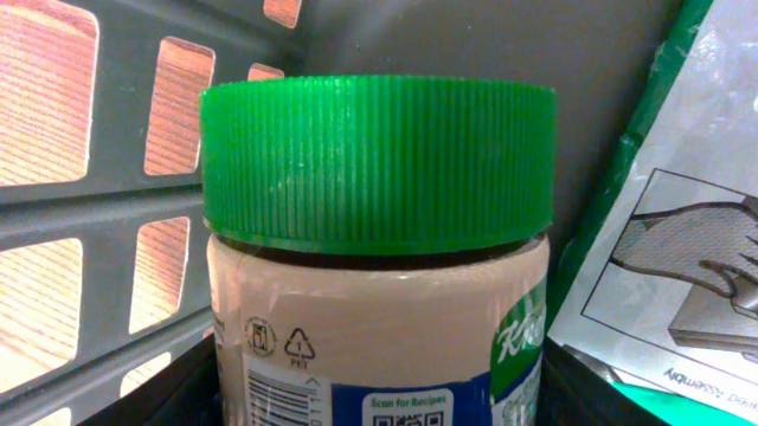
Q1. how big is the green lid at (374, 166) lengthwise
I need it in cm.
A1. Approximately 5.8 centimetres.

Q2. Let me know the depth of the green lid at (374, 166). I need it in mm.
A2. About 51 millimetres from the camera.

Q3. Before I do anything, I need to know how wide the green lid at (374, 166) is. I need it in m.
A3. Around 0.023 metres, I'd say.

